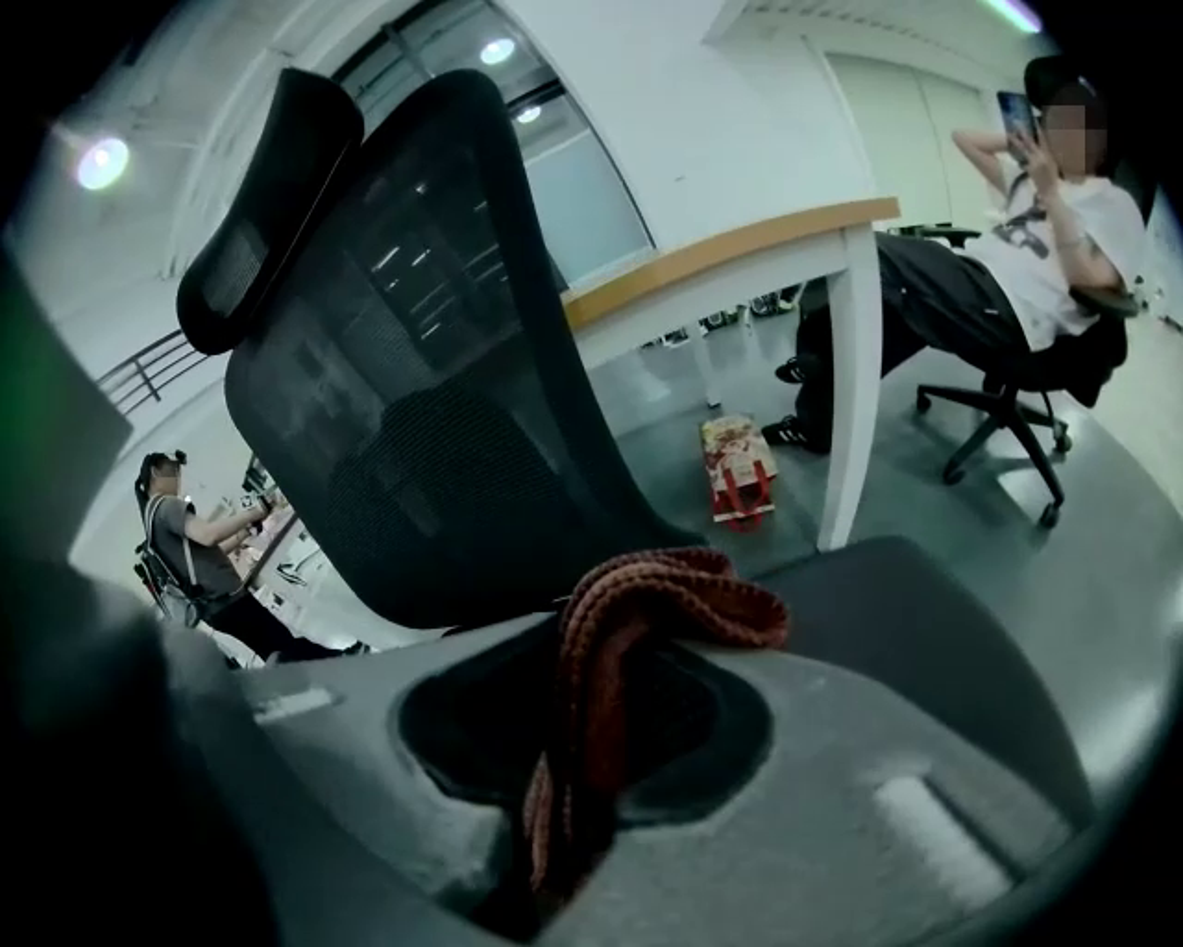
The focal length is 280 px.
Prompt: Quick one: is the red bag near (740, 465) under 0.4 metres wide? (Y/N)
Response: Y

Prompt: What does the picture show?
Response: A fisheye view of an indoor workspace shows a reddish-brown textured cloth at the gripper, a black mesh office chair, a desk, a bag on the floor, a seated person holding up a phone and another person standing at a table.

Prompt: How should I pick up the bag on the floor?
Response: Lift it by its handles and keep it upright so nothing falls out.

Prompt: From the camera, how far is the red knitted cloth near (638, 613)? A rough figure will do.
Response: 0.08 metres

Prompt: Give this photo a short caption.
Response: A wide-angle view of an office with a black mesh chair in front and two people in the background.

